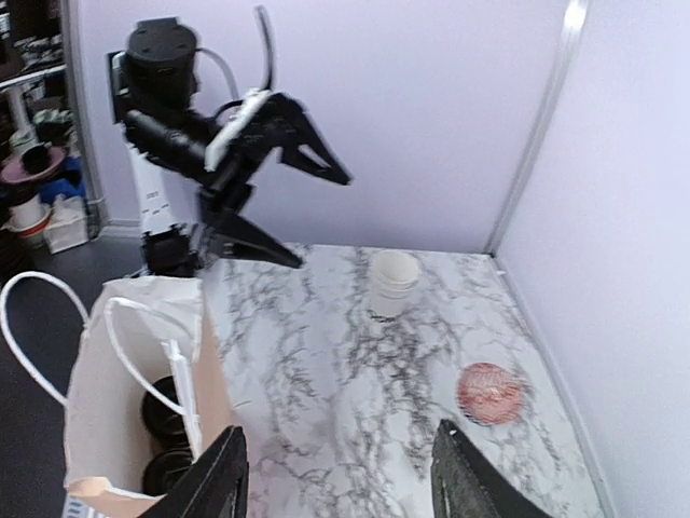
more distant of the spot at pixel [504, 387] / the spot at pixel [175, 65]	the spot at pixel [504, 387]
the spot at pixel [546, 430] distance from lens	537 millimeters
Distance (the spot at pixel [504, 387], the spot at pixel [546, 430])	121 millimeters
